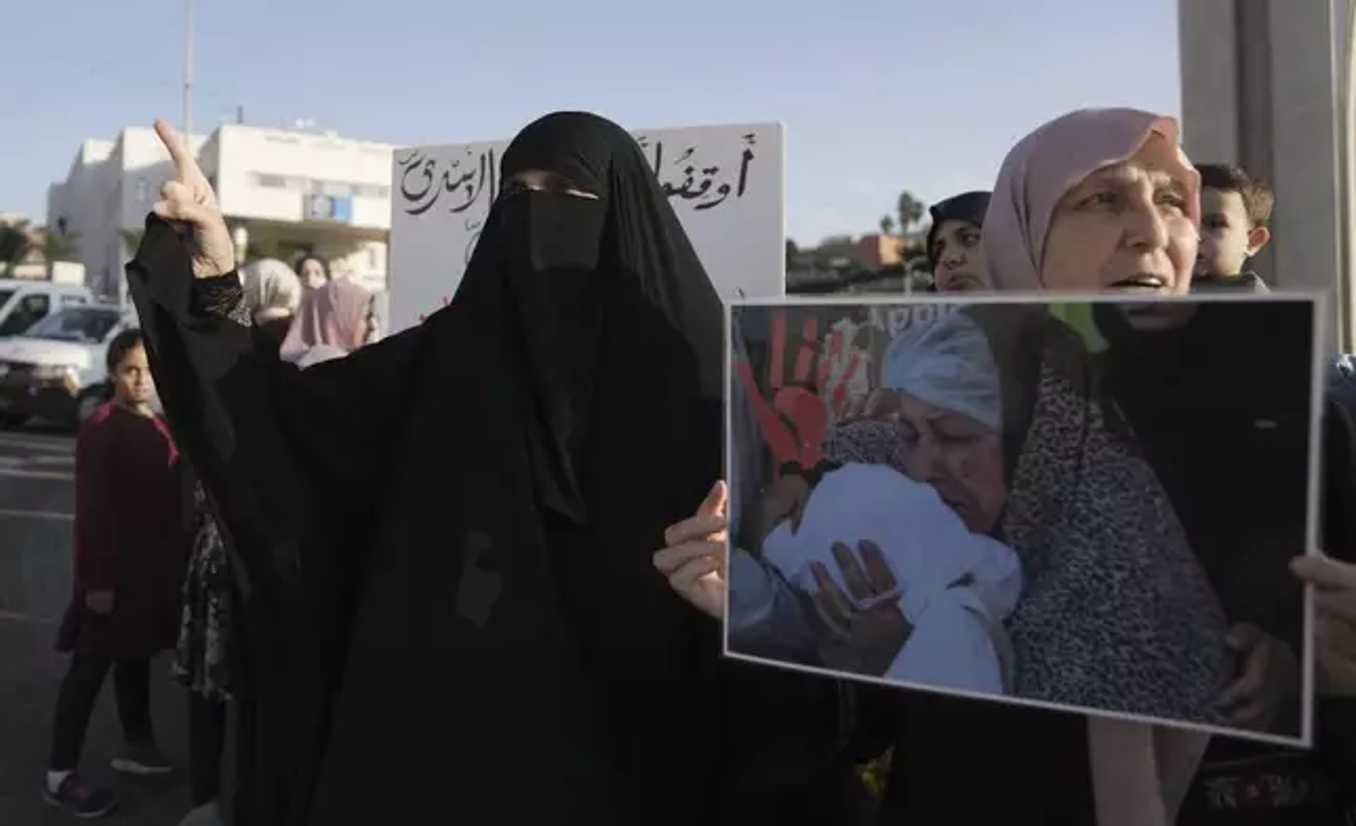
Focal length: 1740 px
1. Can you tell me whether the protest sign at (1026, 500) or the blurred figure in background at (118, 578) is closer to the camera?
The protest sign
2. The blurred figure in background at (118, 578) or the protest sign at (1026, 500): which one's larger?
The blurred figure in background
